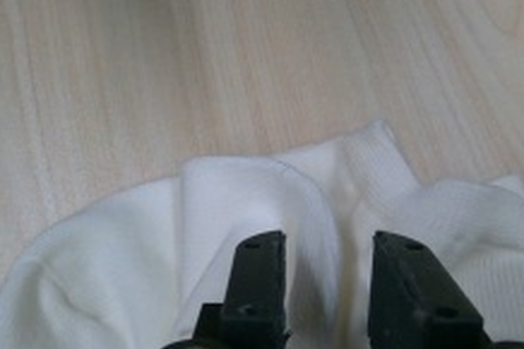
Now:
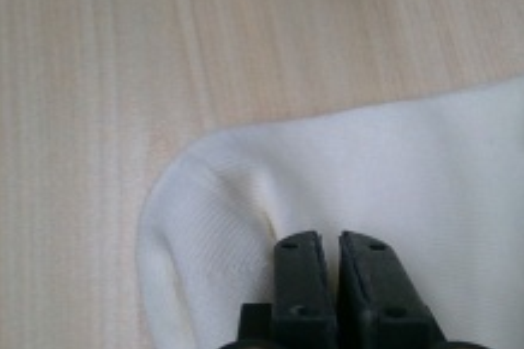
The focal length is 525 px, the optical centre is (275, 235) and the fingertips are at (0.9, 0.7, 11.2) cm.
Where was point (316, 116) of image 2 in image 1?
[141, 182]
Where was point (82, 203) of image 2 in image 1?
out of view
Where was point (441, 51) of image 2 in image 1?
[251, 121]
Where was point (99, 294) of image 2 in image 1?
out of view
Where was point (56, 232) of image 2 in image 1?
out of view
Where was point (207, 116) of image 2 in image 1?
[44, 177]
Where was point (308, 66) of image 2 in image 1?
[136, 132]
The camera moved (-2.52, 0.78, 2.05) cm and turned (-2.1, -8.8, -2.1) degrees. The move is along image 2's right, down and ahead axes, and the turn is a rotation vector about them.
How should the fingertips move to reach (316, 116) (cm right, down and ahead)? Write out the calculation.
Same point in image 1: (141, 182)
Lens distortion: small
Corrected for the turn = (141, 182) rotated by (2.1, 8.8, 2.1) degrees = (226, 161)
Shift in x = 226 − 316 = -90 px
Pixels from centre = 226 − 275 = -49 px
Depth = (focal length × move right − pixels from centre × move ahead) ÷ shift = (525 × (-2.52) − (-49) × 2.05) ÷ (-90) = (-1323 − (-100.45)) ÷ (-90) = -1222.55 ÷ (-90) = 13.6 cm
Right of the camera = (x − centre x) × depth ÷ focal length = (316 − 275) × 13.6 ÷ 525 = 1.1 cm
Down from the camera = (y − centre y) × depth ÷ focal length = (116 − 235) × 13.6 ÷ 525 = -3.1 cm
From the fingertips = (right, down, depth) − fingertips = (1.1, -3.1, 13.6) − (0.9, 0.7, 11.2) = (0.2, -3.8, 2.4) cm
Would closing now pinch that exact spot? no
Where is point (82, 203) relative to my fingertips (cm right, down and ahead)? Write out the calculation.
Same point in image 1: out of view, so can't triangulate
Depth by eye ≈ 14.1 cm
Right of the camera = (x − centre x) × depth ÷ focal length = (82 − 275) × 14.1 ÷ 525 = -5.2 cm
Down from the camera = (y − centre y) × depth ÷ focal length = (203 − 235) × 14.1 ÷ 525 = -0.9 cm
From the fingertips = (right, down, depth) − fingertips = (-5.2, -0.9, 14.1) − (0.9, 0.7, 11.2) = (-6.1, -1.6, 2.9) cm
Would closing now pinch that exact spot? no
